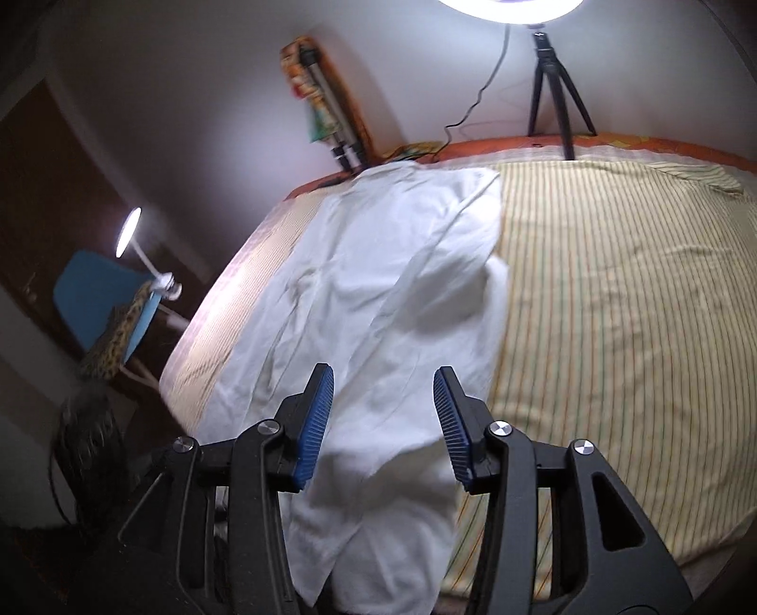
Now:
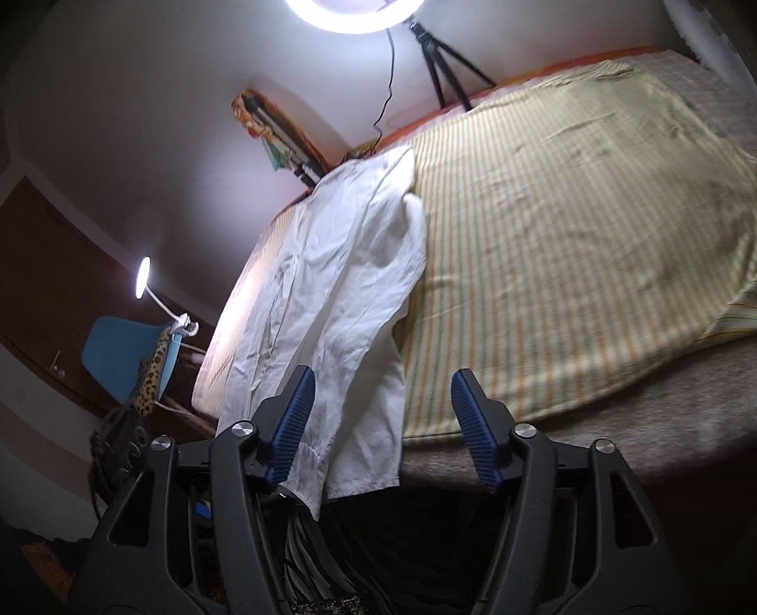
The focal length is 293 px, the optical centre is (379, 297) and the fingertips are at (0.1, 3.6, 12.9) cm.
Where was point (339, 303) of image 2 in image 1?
[364, 376]
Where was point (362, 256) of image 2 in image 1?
[406, 318]
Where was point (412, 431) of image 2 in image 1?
[453, 581]
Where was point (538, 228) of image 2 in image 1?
[647, 387]
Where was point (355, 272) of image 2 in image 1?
[392, 338]
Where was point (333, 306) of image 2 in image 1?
[356, 380]
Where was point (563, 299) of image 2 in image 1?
[645, 486]
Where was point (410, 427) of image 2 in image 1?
[452, 577]
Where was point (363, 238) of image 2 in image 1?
[415, 294]
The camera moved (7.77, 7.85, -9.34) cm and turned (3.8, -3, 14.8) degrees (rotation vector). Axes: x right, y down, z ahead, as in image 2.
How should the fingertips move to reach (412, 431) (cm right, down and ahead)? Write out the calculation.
Match in image 1: (453, 581)
Lens distortion: too large to triangulate
Estimated depth ≈ 19.8 cm
Right of the camera ≈ 2.4 cm
Down from the camera ≈ 9.8 cm
Offset = (right, down, depth) - fingertips = (2.4, 9.8, 19.8) - (0.1, 3.6, 12.9) = (2.3, 6.2, 6.9) cm
Is that point where the fingertips would close? no
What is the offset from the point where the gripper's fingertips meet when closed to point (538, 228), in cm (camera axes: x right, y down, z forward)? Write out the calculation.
Match in image 1: (647, 387)
Lens distortion: too large to triangulate
Estimated depth ≈ 21.5 cm
Right of the camera ≈ 13.4 cm
Down from the camera ≈ -5.8 cm
Offset = (right, down, depth) - fingertips = (13.4, -5.8, 21.5) - (0.1, 3.6, 12.9) = (13.3, -9.4, 8.6) cm
Is that point where the fingertips would close? no
